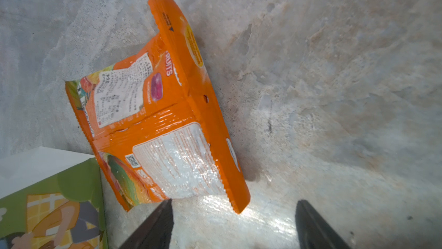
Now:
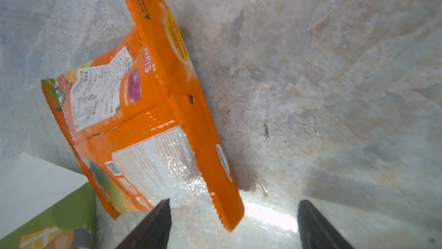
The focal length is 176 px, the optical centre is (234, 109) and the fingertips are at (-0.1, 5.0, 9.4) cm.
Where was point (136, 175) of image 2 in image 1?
[154, 166]
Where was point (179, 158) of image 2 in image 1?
[194, 150]
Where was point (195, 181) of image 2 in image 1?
[207, 171]
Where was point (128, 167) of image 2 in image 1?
[147, 159]
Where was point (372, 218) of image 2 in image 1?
[360, 201]
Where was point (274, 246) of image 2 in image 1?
[276, 231]
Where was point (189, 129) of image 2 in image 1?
[205, 124]
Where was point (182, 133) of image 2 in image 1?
[198, 128]
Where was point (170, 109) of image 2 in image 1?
[189, 106]
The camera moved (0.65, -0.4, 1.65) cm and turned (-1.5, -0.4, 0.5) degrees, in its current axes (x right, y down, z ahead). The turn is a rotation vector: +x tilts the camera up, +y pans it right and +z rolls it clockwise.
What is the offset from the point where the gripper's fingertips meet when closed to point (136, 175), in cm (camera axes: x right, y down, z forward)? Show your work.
In image 1: (154, 166)
Lens distortion: small
Corrected for the turn = (154, 166) rotated by (1.5, 0.4, -0.5) degrees = (157, 161)
Shift in x = 157 - 136 = 21 px
Pixels from centre = 157 - 234 = -77 px
Depth = (focal length * move right - pixels from centre * move ahead) / shift = (176 * 0.65 - (-77) * 1.65) / 21 = (114.4 - (-127.05)) / 21 = 241.45 / 21 = 11.5 cm
Right of the camera: about -6.4 cm
Down from the camera: about 4.0 cm
From the fingertips = (right, down, depth) - fingertips = (-6.4, 4.0, 11.5) - (-0.1, 5.0, 9.4) = (-6.3, -1.0, 2.1) cm
Between the fingers? no
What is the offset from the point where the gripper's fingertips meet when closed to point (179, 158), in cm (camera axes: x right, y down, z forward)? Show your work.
In image 1: (194, 150)
Lens distortion: small
Corrected for the turn = (194, 150) rotated by (1.5, 0.4, -0.5) degrees = (196, 145)
Shift in x = 196 - 179 = 17 px
Pixels from centre = 196 - 234 = -38 px
Depth = (focal length * move right - pixels from centre * move ahead) / shift = (176 * 0.65 - (-38) * 1.65) / 17 = (114.4 - (-62.7)) / 17 = 177.1 / 17 = 10.4 cm
Right of the camera: about -3.2 cm
Down from the camera: about 2.7 cm
From the fingertips = (right, down, depth) - fingertips = (-3.2, 2.7, 10.4) - (-0.1, 5.0, 9.4) = (-3.1, -2.3, 1.0) cm
Between the fingers? no
